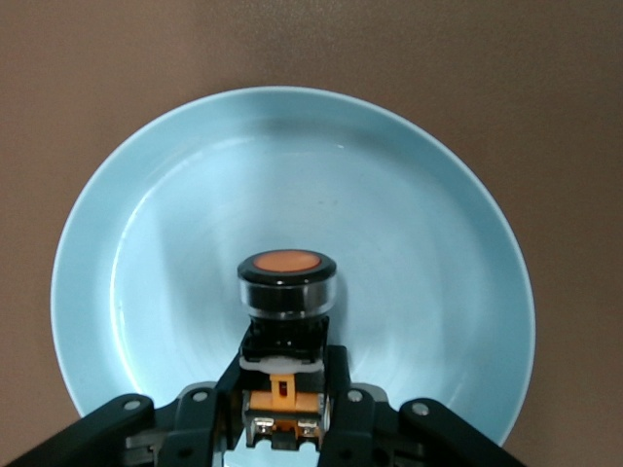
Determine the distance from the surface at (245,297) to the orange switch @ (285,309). 0.6in.
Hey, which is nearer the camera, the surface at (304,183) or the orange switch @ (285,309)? The orange switch @ (285,309).
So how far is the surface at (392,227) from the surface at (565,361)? 3.6in.
